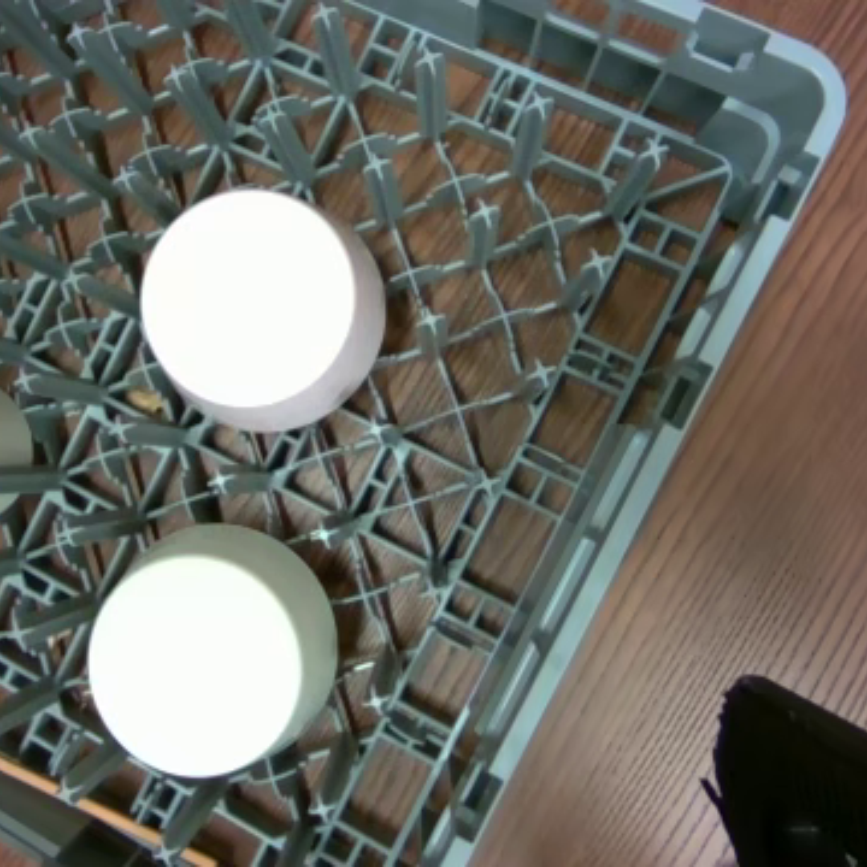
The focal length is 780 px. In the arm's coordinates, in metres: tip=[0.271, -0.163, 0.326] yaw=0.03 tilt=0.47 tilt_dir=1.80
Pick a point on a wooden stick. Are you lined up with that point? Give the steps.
Wooden stick: pixel (3, 762)
Going straight down, the gripper lands at: (406, 512)
Gap right in the picture ≈ -0.216 m
Gap up in the picture ≈ -0.137 m
Picture right, in the arm's axes = (cos(yaw), sin(yaw)) = (cos(0.03), sin(0.03)) = (1.000, 0.030)
Picture up, in the arm's axes = (-sin(yaw), cos(yaw)) = (-0.030, 1.000)
Move = gap right × picture right + gap up × picture up = -0.216 × (1.000, 0.030) + (-0.137) × (-0.030, 1.000) = (-0.212, -0.143) m
Target = tip + move = (0.271, -0.163) + (-0.212, -0.143) = (0.059, -0.306) m
Distance to move = √((-0.212)² + (-0.143)²) = 0.256 m
Lined up (within 0.02 m)? 0.256 ≥ 0.02, so no
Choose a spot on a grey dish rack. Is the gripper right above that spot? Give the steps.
Grey dish rack: pixel (567, 152)
Going straight down, the gripper lands at: (406, 512)
Gap right in the picture ≈ 0.086 m
Gap up in the picture ≈ 0.194 m
Picture right, in the arm's axes = (cos(yaw), sin(yaw)) = (cos(0.03), sin(0.03)) = (1.000, 0.030)
Picture up, in the arm's axes = (-sin(yaw), cos(yaw)) = (-0.030, 1.000)
Move = gap right × picture right + gap up × picture up = 0.086 × (1.000, 0.030) + 0.194 × (-0.030, 1.000) = (0.080, 0.197) m
Target = tip + move = (0.271, -0.163) + (0.080, 0.197) = (0.351, 0.034) m
Distance to move = √(0.080² + 0.197²) = 0.213 m
Lined up (within 0.02 m)? 0.213 ≥ 0.02, so no
